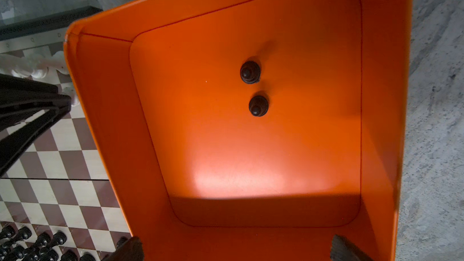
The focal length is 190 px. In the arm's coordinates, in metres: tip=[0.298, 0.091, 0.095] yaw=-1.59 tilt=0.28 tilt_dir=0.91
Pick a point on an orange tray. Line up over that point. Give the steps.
Orange tray: at (250, 161)
Going straight down, the gripper lands at: (255, 167)
Gap right in the image ~ -0.004 m
Gap up in the image ~ 0.006 m
Image right, in the arm's axes = (cos(yaw), sin(yaw)) = (cos(-1.59), sin(-1.59)) = (-0.019, -1.000)
Image up, in the arm's axes = (-sin(yaw), cos(yaw)) = (1.000, -0.019)
Move = gap right * image right + gap up * image up = -0.004 * (-0.019, -1.000) + 0.006 * (1.000, -0.019) = (0.006, 0.004) m
Goal = tip + move = (0.298, 0.091) + (0.006, 0.004) = (0.304, 0.095) m
Length of the move = sqrt(0.006**2 + 0.004**2) = 0.007 m
Lined up to begin with (within 0.02 m)? 0.007 < 0.02, so yes
